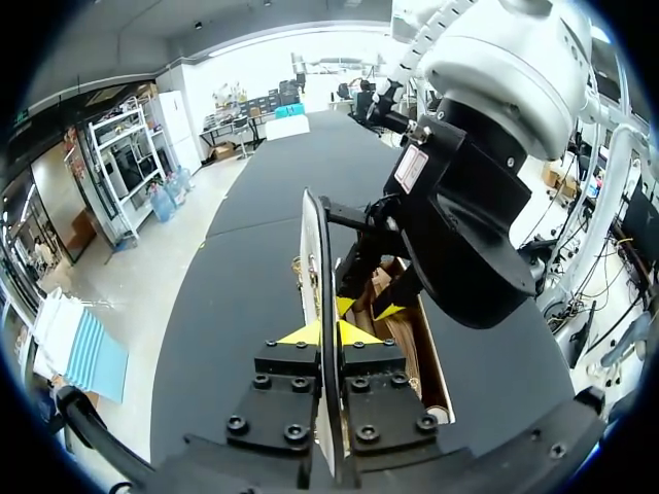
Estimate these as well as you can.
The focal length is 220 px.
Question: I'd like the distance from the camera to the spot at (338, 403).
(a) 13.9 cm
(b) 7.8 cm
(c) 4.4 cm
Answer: (b) 7.8 cm

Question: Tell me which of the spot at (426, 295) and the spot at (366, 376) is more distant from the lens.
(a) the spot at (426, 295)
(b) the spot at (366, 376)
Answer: (a) the spot at (426, 295)

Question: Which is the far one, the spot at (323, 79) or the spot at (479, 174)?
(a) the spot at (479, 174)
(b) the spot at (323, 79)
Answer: (b) the spot at (323, 79)

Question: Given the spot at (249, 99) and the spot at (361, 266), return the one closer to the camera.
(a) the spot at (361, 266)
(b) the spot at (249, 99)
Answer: (a) the spot at (361, 266)

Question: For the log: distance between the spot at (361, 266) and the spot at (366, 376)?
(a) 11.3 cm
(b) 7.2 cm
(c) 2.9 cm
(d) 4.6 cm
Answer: (a) 11.3 cm

